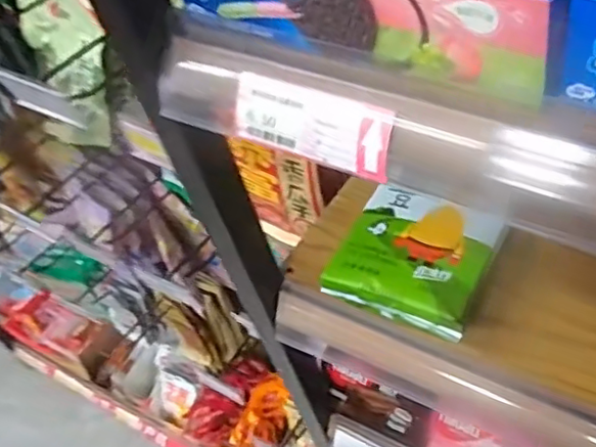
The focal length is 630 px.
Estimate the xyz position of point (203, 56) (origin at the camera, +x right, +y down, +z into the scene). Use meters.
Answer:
(-0.050, -0.093, 0.370)

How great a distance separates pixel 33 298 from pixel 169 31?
171.8cm

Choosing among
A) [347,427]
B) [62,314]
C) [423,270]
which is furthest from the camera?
[62,314]

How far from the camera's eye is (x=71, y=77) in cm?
89.5

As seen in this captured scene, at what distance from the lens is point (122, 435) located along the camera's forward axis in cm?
177.5

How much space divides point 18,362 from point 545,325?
1763 mm

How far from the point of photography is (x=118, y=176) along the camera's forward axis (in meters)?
1.13

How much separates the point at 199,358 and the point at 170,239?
0.45 meters

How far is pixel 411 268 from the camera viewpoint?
0.47m

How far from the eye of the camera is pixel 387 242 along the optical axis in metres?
0.49

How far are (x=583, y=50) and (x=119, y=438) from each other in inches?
68.95

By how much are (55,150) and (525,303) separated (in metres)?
0.99

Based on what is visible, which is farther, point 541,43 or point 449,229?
point 449,229

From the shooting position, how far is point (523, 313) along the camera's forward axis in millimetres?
493

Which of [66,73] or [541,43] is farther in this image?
[66,73]

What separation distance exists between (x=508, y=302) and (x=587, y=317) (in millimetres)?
65

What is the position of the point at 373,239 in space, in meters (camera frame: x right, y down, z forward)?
(0.060, 0.013, 0.489)

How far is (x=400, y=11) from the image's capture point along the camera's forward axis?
0.28 m

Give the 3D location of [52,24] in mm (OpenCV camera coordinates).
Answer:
(-297, -249, 864)

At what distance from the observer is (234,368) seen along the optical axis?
4.677 ft

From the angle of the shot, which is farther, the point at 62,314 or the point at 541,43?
the point at 62,314

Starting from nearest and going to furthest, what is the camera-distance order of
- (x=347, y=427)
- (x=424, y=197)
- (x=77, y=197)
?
(x=424, y=197) < (x=347, y=427) < (x=77, y=197)

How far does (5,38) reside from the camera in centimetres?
93.5
